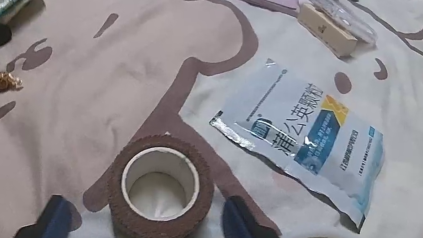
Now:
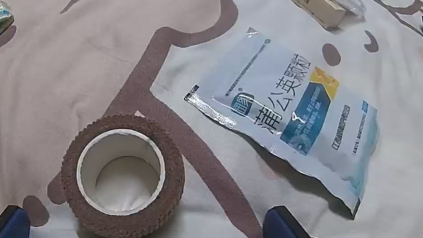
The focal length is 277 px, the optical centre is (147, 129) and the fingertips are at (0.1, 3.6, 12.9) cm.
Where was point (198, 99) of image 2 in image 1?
[221, 123]
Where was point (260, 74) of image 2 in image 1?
[277, 102]
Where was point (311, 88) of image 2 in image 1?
[323, 114]
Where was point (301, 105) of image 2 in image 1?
[313, 130]
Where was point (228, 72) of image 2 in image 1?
[248, 99]
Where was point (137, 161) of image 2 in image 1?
[166, 177]
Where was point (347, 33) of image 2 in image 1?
[358, 61]
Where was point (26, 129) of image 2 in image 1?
[64, 143]
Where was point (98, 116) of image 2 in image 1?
[132, 134]
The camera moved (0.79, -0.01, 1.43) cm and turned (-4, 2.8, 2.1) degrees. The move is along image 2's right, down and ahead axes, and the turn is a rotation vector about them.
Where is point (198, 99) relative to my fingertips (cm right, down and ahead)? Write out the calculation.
In image 1: (221, 123)
Lens distortion: small
Corrected for the turn = (221, 123) rotated by (4, -2.8, -2.1) degrees = (206, 101)
Shift in x = 206 - 198 = 8 px, too small to triangulate
Depth ≈ 12.6 cm
Right of the camera = (x - centre x) · depth / focal length = (198 - 147) · 12.6 / 277 = 2.3 cm
Down from the camera = (y - centre y) · depth / focal length = (99 - 129) · 12.6 / 277 = -1.4 cm
Offset = (right, down, depth) - fingertips = (2.3, -1.4, 12.6) - (0.1, 3.6, 12.9) = (2.2, -5.0, -0.3) cm
Between the fingers? no
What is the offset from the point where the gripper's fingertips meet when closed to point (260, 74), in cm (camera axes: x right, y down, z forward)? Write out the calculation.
In image 1: (277, 102)
Lens distortion: too large to triangulate
Depth ≈ 12.8 cm
Right of the camera ≈ 5.6 cm
Down from the camera ≈ -2.7 cm
Offset = (right, down, depth) - fingertips = (5.6, -2.7, 12.8) - (0.1, 3.6, 12.9) = (5.5, -6.3, -0.1) cm
Between the fingers? no
